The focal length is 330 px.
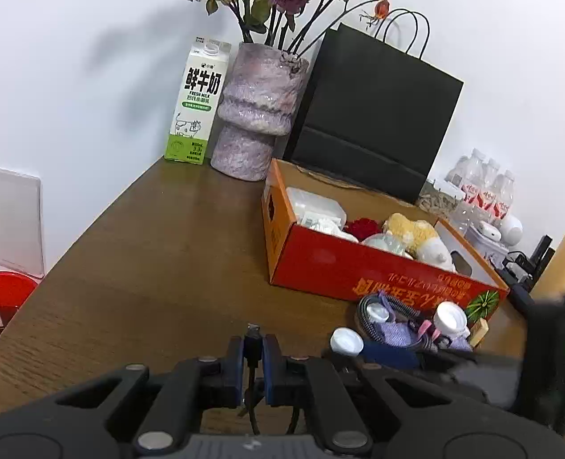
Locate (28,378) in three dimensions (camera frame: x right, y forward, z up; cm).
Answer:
(-16.0, 14.9, -9.1)

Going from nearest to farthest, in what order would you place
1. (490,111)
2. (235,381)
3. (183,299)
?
(235,381) < (183,299) < (490,111)

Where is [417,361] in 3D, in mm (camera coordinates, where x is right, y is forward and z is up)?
(107, 230, -100)

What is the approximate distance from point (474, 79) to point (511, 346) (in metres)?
0.55

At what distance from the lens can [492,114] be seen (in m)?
0.63

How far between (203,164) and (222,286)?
356mm

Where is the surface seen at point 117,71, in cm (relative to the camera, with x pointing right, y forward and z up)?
(-33.5, 58.2, 34.2)

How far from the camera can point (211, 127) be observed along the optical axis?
56.5 cm

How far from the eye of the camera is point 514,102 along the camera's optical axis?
0.61m

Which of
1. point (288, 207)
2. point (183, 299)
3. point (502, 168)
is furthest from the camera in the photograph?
point (502, 168)

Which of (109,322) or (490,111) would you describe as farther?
(490,111)

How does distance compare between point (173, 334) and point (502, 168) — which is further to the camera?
point (502, 168)

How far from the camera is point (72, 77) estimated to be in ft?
1.88

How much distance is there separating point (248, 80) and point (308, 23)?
0.14 m

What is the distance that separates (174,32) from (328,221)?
1.593 feet

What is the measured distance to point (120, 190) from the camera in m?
0.70

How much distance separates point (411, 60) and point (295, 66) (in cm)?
20.7

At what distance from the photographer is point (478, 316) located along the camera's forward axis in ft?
1.26

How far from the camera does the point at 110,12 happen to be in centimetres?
52.1

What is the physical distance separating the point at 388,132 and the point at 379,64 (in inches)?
4.83

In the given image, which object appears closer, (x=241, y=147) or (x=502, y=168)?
(x=241, y=147)

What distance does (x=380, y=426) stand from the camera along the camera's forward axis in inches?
2.73

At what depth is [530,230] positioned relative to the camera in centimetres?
76.3
